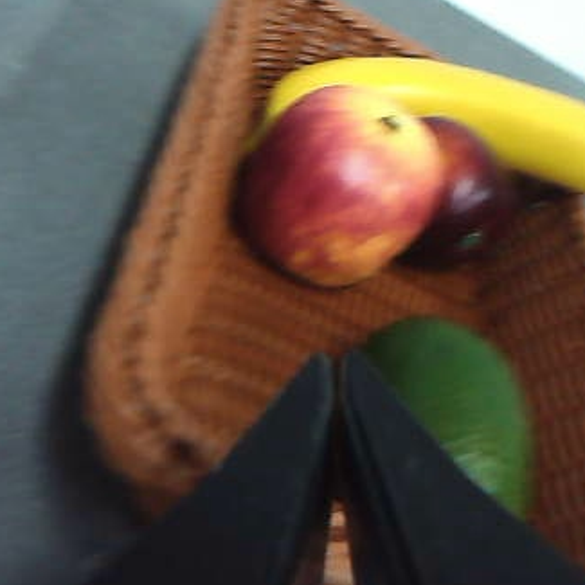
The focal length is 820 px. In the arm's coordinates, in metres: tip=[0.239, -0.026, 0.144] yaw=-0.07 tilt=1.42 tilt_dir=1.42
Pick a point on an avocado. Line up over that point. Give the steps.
Avocado: pixel (463, 400)
Spot straight below the gripper: below the image
Gap right in the image: about 0.074 m
Gap up in the image: about 0.080 m
Image right, in the arm's axes = (cos(yaw), sin(yaw)) = (cos(-0.07), sin(-0.07)) = (0.998, -0.070)
Image up, in the arm's axes = (-sin(yaw), cos(yaw)) = (0.070, 0.998)
Move = gap right * image right + gap up * image up = 0.074 * (0.998, -0.070) + 0.080 * (0.070, 0.998) = (0.079, 0.075) m
Target = tip + move = (0.239, -0.026) + (0.079, 0.075) = (0.318, 0.049) m
Distance to move = sqrt(0.079^2 + 0.075^2) = 0.109 m
Already lined up (within 0.02 m)? 0.109 >= 0.02, so no
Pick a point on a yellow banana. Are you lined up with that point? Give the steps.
Yellow banana: pixel (504, 123)
Spot straight below the gripper: below the image
Gap right in the image: about 0.106 m
Gap up in the image: about 0.247 m
Image right, in the arm's axes = (cos(yaw), sin(yaw)) = (cos(-0.07), sin(-0.07)) = (0.998, -0.070)
Image up, in the arm's axes = (-sin(yaw), cos(yaw)) = (0.070, 0.998)
Move = gap right * image right + gap up * image up = 0.106 * (0.998, -0.070) + 0.247 * (0.070, 0.998) = (0.123, 0.239) m
Target = tip + move = (0.239, -0.026) + (0.123, 0.239) = (0.362, 0.213) m
Distance to move = sqrt(0.123^2 + 0.239^2) = 0.269 m
Lined up (within 0.02 m)? 0.269 >= 0.02, so no
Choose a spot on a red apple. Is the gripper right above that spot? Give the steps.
Red apple: pixel (339, 186)
Spot straight below the gripper: below the image
Gap right in the image: about 0.028 m
Gap up in the image: about 0.152 m
Image right, in the arm's axes = (cos(yaw), sin(yaw)) = (cos(-0.07), sin(-0.07)) = (0.998, -0.070)
Image up, in the arm's axes = (-sin(yaw), cos(yaw)) = (0.070, 0.998)
Move = gap right * image right + gap up * image up = 0.028 * (0.998, -0.070) + 0.152 * (0.070, 0.998) = (0.039, 0.150) m
Target = tip + move = (0.239, -0.026) + (0.039, 0.150) = (0.278, 0.124) m
Distance to move = sqrt(0.039^2 + 0.150^2) = 0.155 m
Lined up (within 0.02 m)? 0.155 >= 0.02, so no
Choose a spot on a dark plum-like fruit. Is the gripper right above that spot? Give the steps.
Dark plum-like fruit: pixel (472, 198)
Spot straight below the gripper: below the image
Gap right in the image: about 0.095 m
Gap up in the image: about 0.202 m
Image right, in the arm's axes = (cos(yaw), sin(yaw)) = (cos(-0.07), sin(-0.07)) = (0.998, -0.070)
Image up, in the arm's axes = (-sin(yaw), cos(yaw)) = (0.070, 0.998)
Move = gap right * image right + gap up * image up = 0.095 * (0.998, -0.070) + 0.202 * (0.070, 0.998) = (0.109, 0.195) m
Target = tip + move = (0.239, -0.026) + (0.109, 0.195) = (0.348, 0.169) m
Distance to move = sqrt(0.109^2 + 0.195^2) = 0.223 m
Lined up (within 0.02 m)? 0.223 >= 0.02, so no
